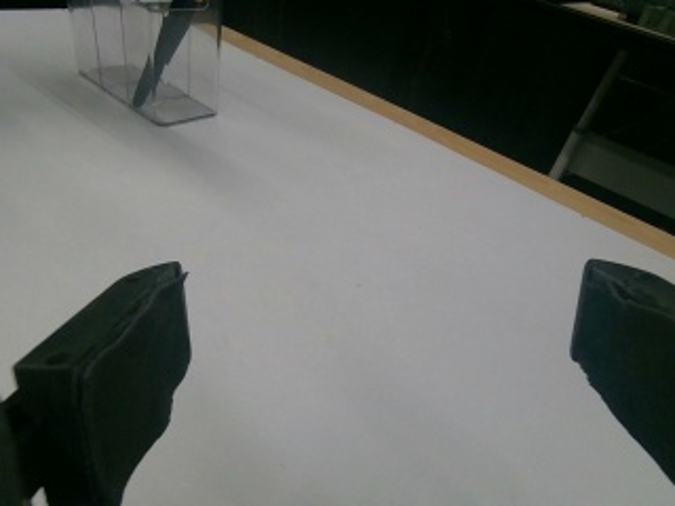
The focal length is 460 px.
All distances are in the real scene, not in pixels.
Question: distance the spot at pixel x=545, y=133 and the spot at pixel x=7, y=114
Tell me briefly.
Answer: I'd say 1.714 m.

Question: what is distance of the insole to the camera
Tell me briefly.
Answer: I can't see the insole here.

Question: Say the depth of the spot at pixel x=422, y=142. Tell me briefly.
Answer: Close to 0.445 m.

